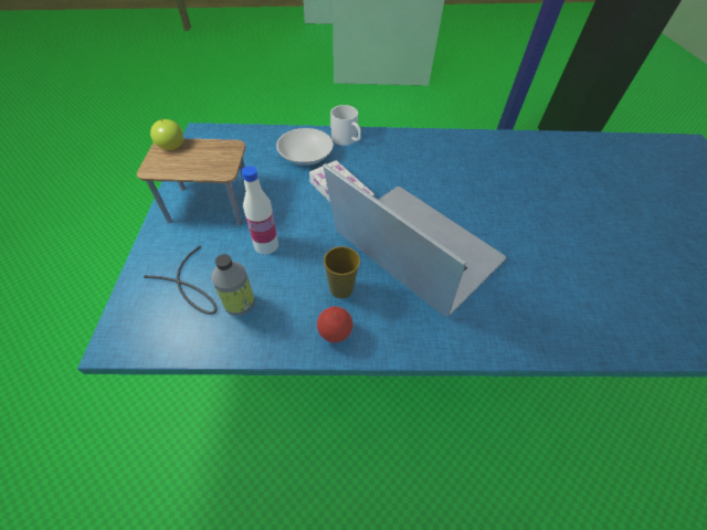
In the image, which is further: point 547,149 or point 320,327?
point 547,149

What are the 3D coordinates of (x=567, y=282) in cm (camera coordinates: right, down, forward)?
(51.0, 4.1, 91.5)

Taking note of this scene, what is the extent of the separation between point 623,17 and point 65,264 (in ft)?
9.045

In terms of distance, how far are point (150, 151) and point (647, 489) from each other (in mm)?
1786

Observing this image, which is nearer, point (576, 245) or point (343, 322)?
point (343, 322)

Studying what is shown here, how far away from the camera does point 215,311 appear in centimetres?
83.4

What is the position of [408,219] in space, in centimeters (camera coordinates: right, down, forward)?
(14.4, -12.1, 101.1)

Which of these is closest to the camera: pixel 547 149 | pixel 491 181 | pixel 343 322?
pixel 343 322

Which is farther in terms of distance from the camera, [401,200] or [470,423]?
[470,423]

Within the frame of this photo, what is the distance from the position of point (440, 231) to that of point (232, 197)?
524 millimetres

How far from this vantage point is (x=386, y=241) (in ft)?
2.668

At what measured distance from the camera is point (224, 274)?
74.0 cm

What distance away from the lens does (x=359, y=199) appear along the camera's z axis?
2.547 feet

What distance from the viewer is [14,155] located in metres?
2.182

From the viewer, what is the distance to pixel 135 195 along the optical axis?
6.584ft

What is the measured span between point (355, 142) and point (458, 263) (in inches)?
28.12

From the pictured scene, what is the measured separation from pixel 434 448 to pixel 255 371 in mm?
821

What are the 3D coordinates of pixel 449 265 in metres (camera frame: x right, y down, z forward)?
(0.171, 0.001, 0.686)

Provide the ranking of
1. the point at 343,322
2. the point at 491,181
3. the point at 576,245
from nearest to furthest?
1. the point at 343,322
2. the point at 576,245
3. the point at 491,181

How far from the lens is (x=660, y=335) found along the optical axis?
2.738ft

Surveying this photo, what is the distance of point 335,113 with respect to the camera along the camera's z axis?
1.205 meters

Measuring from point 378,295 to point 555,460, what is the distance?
94.9cm

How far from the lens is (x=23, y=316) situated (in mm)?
1560
